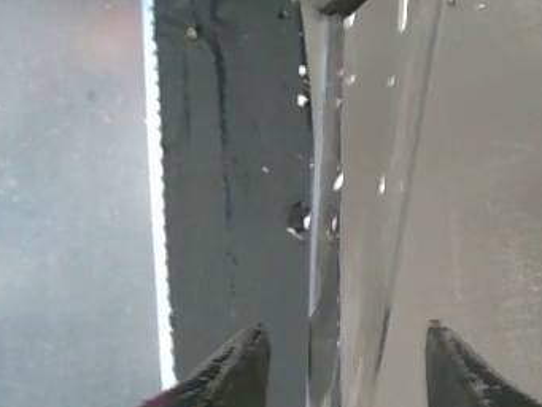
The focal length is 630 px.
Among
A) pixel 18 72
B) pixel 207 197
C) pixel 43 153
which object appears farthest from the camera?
pixel 18 72

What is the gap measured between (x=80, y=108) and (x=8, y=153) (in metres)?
0.096

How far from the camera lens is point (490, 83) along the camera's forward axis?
0.279 m

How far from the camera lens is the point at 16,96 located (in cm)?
54.3

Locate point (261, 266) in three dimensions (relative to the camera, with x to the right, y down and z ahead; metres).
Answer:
(-0.005, 0.035, 0.347)

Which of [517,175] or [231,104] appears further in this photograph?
[231,104]

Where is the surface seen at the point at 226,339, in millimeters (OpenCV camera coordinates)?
(-25, 77, 354)

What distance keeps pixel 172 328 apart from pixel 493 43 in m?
0.242

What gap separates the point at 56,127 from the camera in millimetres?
499

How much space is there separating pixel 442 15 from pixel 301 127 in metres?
0.095

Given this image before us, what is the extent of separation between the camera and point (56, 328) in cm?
46.0

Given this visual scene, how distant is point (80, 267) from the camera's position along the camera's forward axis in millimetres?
453

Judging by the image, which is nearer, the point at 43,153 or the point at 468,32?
the point at 468,32

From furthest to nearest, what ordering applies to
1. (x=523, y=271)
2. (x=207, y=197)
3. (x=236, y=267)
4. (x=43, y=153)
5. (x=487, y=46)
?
(x=43, y=153)
(x=207, y=197)
(x=236, y=267)
(x=487, y=46)
(x=523, y=271)

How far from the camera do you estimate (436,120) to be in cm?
29.4

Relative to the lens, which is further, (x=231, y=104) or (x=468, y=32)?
(x=231, y=104)

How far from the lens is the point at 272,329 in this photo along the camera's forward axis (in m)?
0.335

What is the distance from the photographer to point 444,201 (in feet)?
0.932

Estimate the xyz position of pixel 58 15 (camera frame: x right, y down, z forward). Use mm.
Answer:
(-162, -145, 523)

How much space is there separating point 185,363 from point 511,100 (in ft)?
0.768

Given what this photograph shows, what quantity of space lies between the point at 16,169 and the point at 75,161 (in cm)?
7.9

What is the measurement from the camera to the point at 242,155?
37.0 centimetres

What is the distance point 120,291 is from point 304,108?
6.92 inches
